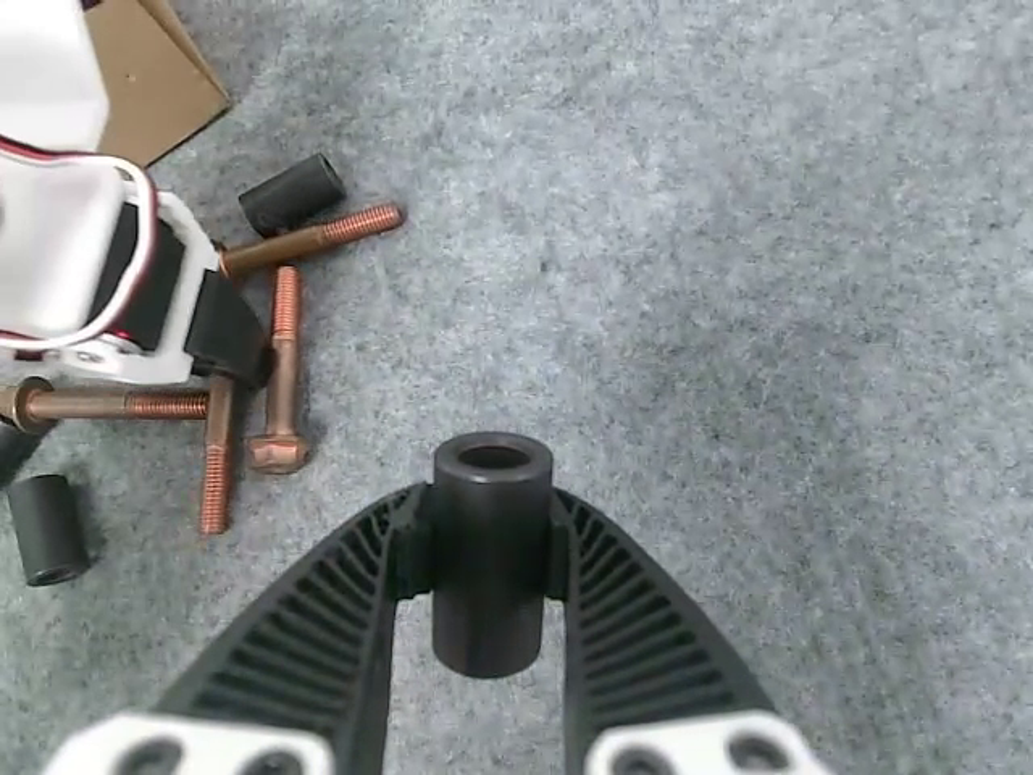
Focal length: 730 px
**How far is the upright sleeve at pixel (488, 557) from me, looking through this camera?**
Depth: 10.9 cm.

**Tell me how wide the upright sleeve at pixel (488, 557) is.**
I'd put it at 1.9 cm.

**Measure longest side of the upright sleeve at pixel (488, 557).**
It's 4.1 cm long.

